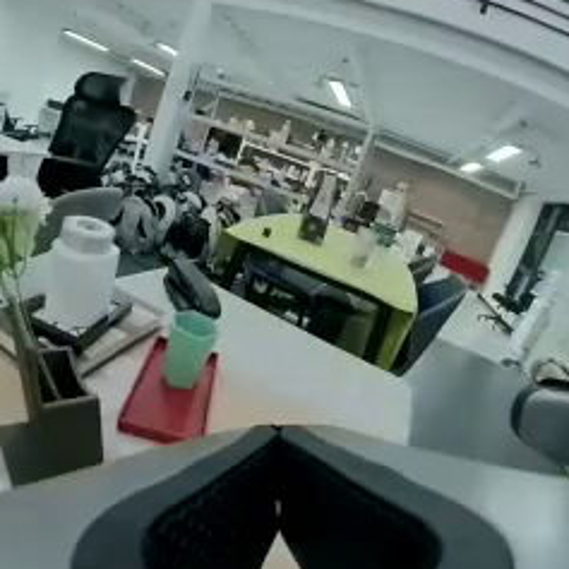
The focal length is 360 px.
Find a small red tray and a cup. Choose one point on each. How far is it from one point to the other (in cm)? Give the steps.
Small red tray: at (164, 414), depth ≈ 41.3 cm
Cup: at (190, 337), depth ≈ 44.3 cm
Gap in the image plane ≈ 9.6 cm
Depth gap = 44.3 − 41.3 = 3.0 cm
Straight-line distance = √(gap in the image plane² + depth gap²) = √(9.6² + 3.0²) = 10.1 cm
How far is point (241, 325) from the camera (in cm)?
70.5
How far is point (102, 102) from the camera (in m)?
1.649
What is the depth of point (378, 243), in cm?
118.7
